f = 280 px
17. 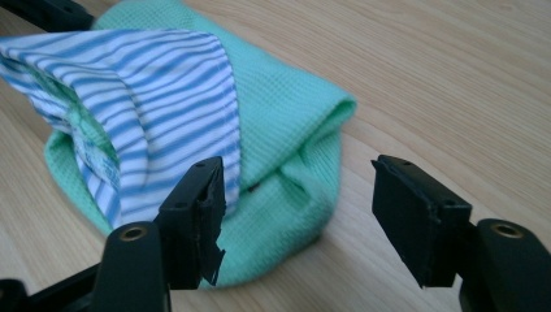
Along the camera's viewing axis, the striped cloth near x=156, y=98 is 5.6 inches out.
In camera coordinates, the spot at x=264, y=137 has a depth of 5.3 inches.
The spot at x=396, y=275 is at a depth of 4.8 inches.
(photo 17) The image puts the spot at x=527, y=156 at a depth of 6.0 inches.
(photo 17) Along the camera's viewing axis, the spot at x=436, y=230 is 2.6 inches out.
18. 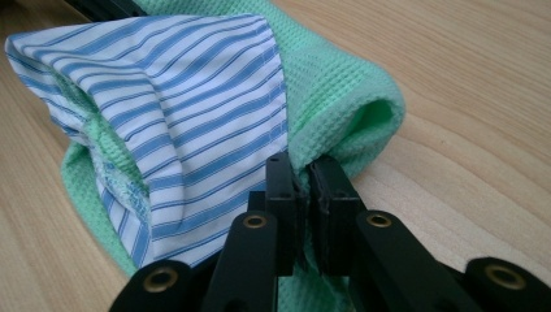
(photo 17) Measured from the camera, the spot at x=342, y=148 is 6.0 inches away.
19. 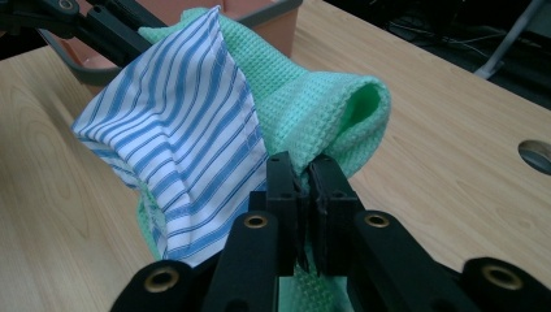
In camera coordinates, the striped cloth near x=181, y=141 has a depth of 5.2 inches.
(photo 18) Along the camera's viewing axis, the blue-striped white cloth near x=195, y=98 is 4.4 inches out.
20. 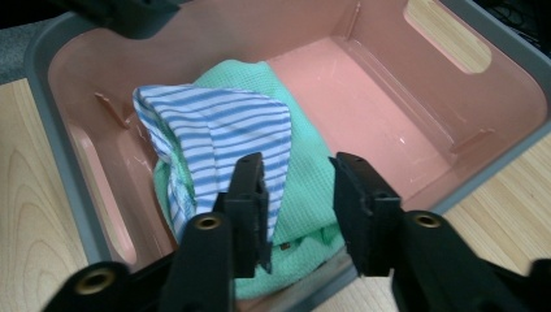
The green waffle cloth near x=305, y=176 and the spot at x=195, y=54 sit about 5.1 inches from each other.
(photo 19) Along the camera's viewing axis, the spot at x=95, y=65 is 14.4 inches out.
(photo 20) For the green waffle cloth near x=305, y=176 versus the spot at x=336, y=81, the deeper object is the spot at x=336, y=81.
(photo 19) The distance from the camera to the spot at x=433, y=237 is 9.5 inches.
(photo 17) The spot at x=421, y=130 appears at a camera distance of 6.3 inches.
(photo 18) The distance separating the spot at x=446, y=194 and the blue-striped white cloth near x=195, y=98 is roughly 4.2 inches.
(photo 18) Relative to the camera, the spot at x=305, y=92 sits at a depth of 4.0 inches.
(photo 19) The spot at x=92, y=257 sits 8.8 inches from the camera.
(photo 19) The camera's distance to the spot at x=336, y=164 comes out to 3.7 inches.
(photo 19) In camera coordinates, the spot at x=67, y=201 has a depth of 10.0 inches.
